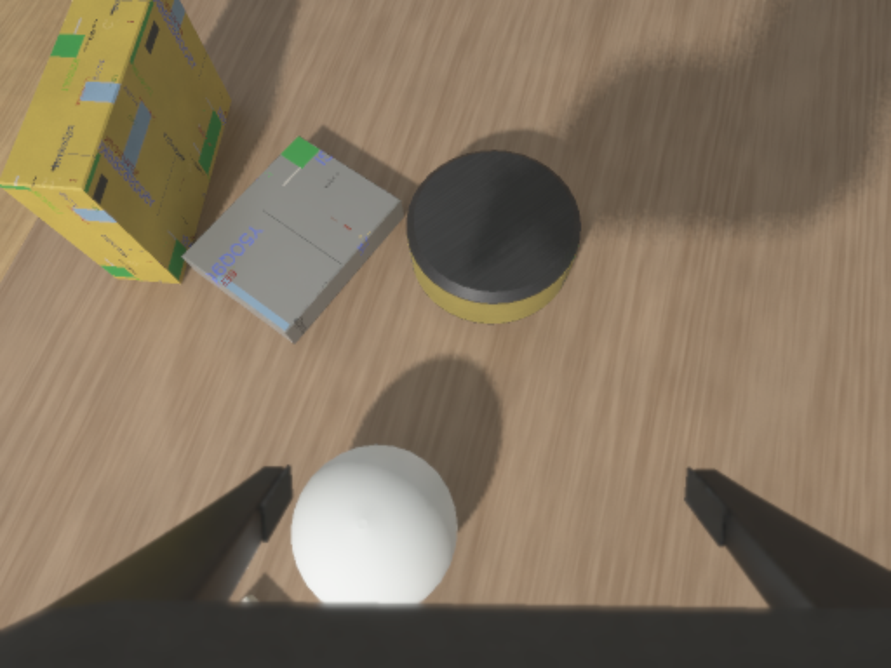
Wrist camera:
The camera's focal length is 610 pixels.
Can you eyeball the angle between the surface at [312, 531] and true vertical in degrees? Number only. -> 53
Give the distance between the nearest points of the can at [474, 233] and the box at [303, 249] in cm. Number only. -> 0.9
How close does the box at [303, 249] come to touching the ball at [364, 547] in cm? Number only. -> 7.1
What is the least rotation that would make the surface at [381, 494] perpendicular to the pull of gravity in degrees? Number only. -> 22
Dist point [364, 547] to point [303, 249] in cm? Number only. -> 15.8
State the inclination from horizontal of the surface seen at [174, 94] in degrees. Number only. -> 90
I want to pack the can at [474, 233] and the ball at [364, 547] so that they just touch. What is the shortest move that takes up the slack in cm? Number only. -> 7.5
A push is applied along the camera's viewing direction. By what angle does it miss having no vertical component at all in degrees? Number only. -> 70
